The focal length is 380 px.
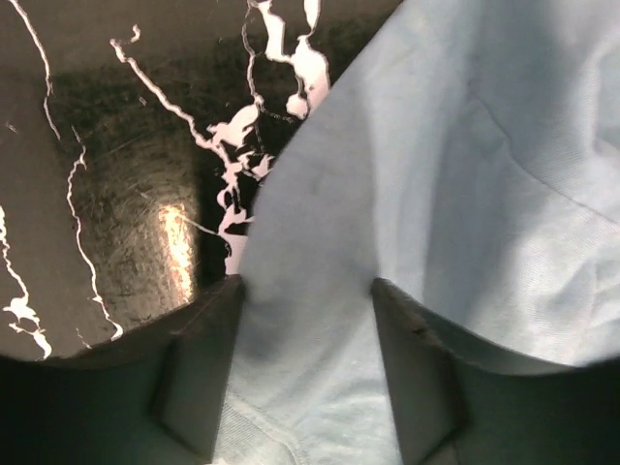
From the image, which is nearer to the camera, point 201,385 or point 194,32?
point 201,385

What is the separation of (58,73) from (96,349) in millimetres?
98

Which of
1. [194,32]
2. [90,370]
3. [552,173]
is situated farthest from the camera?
[552,173]

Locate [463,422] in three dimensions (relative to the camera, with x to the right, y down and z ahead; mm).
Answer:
(26, 32, 64)

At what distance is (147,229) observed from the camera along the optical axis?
0.465ft

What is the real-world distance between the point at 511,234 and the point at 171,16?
0.487ft

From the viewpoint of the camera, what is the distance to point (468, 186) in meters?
0.15

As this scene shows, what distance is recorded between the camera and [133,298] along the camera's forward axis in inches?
5.88

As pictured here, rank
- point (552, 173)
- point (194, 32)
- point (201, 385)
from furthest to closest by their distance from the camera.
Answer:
1. point (552, 173)
2. point (194, 32)
3. point (201, 385)

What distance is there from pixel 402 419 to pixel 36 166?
146 millimetres

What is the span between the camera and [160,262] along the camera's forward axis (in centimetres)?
14.6

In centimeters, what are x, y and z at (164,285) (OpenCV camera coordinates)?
(-5.8, 2.0, 14.9)

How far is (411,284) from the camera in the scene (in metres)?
0.16

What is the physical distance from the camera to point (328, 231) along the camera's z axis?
15.0 cm

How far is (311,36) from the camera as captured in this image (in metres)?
0.13

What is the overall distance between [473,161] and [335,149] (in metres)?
0.05

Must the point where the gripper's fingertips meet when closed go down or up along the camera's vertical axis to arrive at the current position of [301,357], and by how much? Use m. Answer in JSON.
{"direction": "down", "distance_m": 0.034}

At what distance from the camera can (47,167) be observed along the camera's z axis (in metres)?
0.13

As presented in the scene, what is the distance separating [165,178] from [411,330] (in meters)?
0.10

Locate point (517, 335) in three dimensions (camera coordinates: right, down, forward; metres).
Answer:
(0.094, 0.045, 0.170)

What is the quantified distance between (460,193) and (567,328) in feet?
0.28

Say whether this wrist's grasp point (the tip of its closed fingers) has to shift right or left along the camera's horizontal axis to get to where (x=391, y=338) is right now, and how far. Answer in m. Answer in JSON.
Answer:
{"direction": "right", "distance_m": 0.028}

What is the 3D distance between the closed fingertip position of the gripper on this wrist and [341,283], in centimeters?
1.7

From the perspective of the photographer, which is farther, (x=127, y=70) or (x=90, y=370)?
(x=127, y=70)

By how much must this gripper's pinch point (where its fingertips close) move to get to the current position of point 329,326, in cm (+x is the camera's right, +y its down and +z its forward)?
(1.0, 2.0, 1.3)

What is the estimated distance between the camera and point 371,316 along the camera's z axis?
16.4 centimetres
